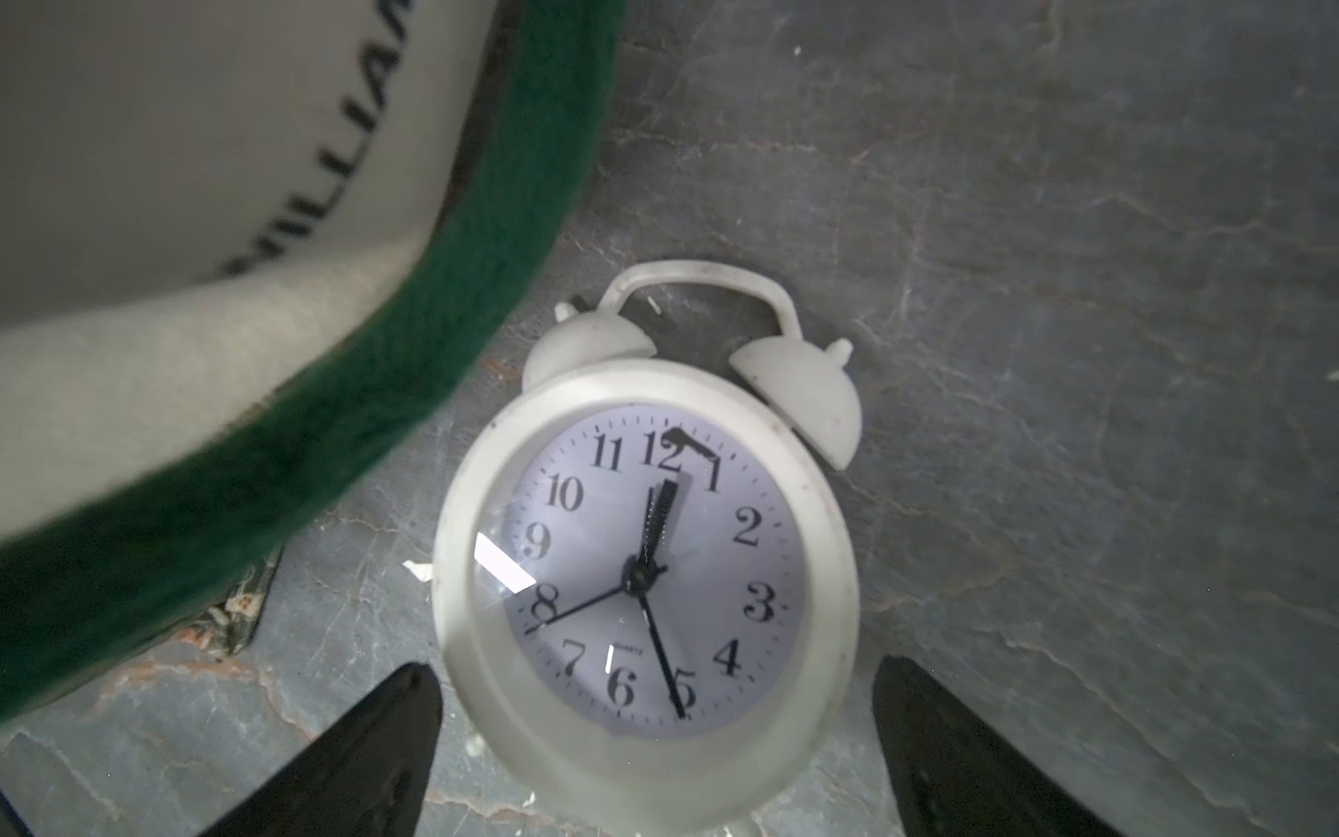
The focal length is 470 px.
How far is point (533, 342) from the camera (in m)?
0.14
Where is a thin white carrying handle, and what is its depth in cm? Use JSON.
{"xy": [676, 271], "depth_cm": 12.6}
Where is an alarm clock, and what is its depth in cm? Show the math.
Position in the image: (648, 594)
Endpoints: (434, 546), (851, 550)
Apparent span = √((851 − 434)² + (550 − 546)²) = 417 px
True span ≈ 8.7 cm
Distance = focal length × true span / apparent span = 470 × 8.7 / 417 = 9.8 cm
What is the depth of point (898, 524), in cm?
11.8
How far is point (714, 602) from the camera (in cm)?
9.5
